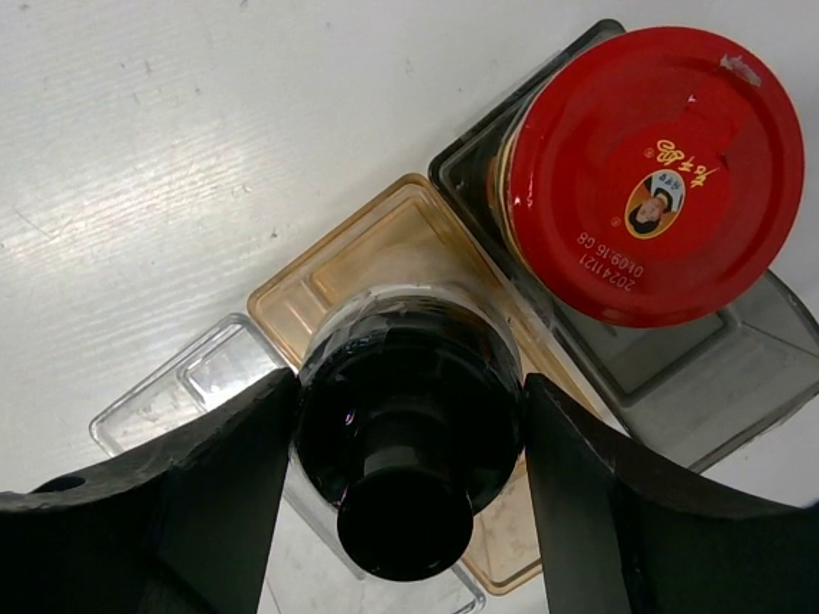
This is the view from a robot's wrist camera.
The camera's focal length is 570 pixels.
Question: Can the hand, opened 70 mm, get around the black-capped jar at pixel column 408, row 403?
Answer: Yes

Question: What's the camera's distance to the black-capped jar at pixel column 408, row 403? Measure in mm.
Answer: From where the picture was taken, the black-capped jar at pixel column 408, row 403 is about 122 mm away.

